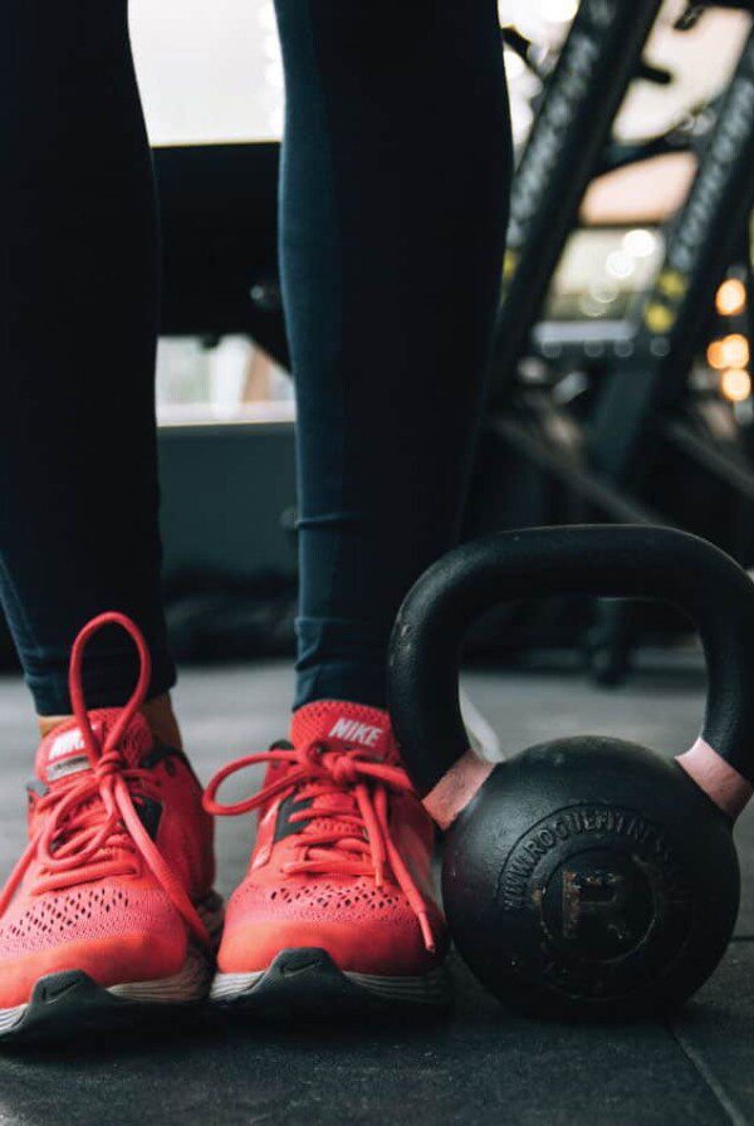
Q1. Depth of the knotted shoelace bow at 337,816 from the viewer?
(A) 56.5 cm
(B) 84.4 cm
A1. (B) 84.4 cm

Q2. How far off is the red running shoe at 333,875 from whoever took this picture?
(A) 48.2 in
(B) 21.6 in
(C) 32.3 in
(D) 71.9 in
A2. (C) 32.3 in

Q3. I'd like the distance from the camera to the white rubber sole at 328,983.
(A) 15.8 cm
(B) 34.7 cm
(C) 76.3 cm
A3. (C) 76.3 cm

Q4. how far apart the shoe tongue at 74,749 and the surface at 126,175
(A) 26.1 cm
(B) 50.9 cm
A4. (A) 26.1 cm

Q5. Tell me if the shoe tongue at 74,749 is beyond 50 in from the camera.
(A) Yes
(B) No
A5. (B) No

